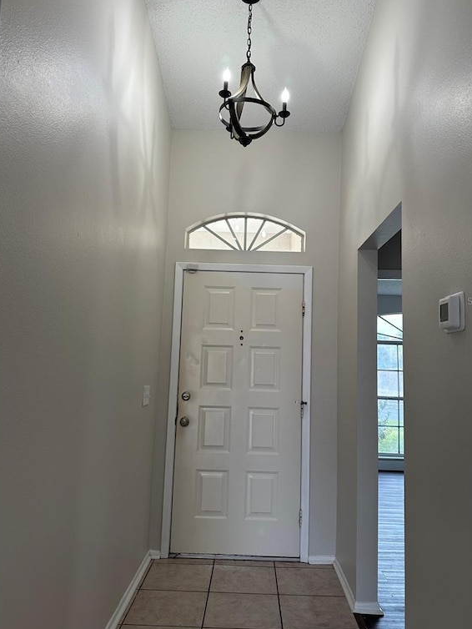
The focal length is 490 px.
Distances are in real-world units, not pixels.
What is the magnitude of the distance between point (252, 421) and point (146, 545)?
3.49 ft

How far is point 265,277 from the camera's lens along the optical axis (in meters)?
3.62

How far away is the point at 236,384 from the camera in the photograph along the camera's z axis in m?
3.54

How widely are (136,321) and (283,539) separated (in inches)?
74.1

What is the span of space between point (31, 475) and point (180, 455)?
2.14m

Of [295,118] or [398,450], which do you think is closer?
[295,118]

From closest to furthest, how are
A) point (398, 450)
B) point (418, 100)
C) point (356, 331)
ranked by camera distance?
point (418, 100) → point (356, 331) → point (398, 450)

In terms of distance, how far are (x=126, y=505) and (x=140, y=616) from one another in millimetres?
554

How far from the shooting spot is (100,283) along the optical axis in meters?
2.01

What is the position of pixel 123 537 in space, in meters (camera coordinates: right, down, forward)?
(-0.59, 1.18, 2.62)

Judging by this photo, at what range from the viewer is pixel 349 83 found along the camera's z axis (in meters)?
3.18

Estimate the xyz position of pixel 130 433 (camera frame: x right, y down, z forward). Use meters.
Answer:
(-0.57, 0.65, 2.68)

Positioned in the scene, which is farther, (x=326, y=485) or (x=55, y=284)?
(x=326, y=485)

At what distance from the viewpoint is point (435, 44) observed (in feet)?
5.31

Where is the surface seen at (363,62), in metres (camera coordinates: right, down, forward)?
(0.77, -1.53, 2.90)

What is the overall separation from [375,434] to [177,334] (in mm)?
1540

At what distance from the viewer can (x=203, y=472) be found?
11.4 ft

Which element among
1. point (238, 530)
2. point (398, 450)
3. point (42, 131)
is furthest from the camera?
point (398, 450)

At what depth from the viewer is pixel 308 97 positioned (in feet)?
10.9

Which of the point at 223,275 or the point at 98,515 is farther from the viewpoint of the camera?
the point at 223,275

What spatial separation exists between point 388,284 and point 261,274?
3.39 meters

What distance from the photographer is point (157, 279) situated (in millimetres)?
3340

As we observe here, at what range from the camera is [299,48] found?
287 centimetres
